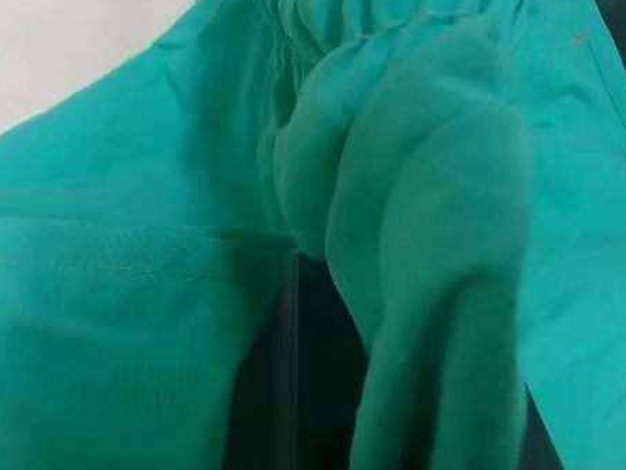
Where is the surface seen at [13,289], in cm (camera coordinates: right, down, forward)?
(-5.0, 0.9, 9.1)

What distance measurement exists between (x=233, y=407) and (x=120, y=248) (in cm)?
4.4

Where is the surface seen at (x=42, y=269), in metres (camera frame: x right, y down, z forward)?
(-0.046, 0.006, 0.093)

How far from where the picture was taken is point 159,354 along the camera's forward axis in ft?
0.288

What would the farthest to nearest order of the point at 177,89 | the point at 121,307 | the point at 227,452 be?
the point at 177,89
the point at 121,307
the point at 227,452

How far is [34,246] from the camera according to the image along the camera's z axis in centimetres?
9.6

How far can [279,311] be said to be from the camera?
6.8cm

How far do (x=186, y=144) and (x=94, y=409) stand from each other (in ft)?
0.200

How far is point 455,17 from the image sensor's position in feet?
0.242

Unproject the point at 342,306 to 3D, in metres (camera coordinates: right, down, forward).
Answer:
(0.004, 0.009, 0.069)

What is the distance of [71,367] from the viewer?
0.282ft

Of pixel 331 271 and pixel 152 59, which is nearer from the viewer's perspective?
pixel 331 271

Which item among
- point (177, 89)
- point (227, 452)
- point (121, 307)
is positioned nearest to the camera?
point (227, 452)

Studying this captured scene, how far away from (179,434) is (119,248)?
0.110 ft

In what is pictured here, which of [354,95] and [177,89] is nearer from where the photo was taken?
[354,95]

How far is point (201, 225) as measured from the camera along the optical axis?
10.6 centimetres

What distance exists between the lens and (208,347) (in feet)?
0.290

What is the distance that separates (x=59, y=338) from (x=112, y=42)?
0.155m

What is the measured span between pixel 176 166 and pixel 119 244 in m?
0.027

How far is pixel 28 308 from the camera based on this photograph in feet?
0.294

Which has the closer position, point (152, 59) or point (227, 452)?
point (227, 452)

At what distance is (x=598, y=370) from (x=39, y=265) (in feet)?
0.337

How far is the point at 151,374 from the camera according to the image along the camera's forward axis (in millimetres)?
86
